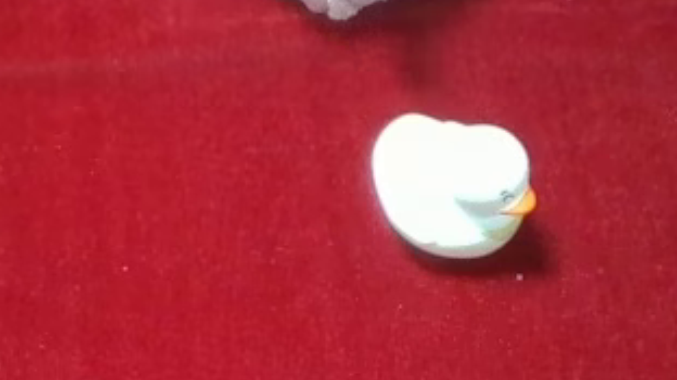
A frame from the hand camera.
Query: Would a gripper entering from the right border of the photo reach the duck at (452, 183) sooner than one entering from the left border?
Result: yes
Query: Of two statements, 'the duck at (452, 183) is left of the centre' and 'the duck at (452, 183) is right of the centre', which is true, the first or the second?
Result: the second
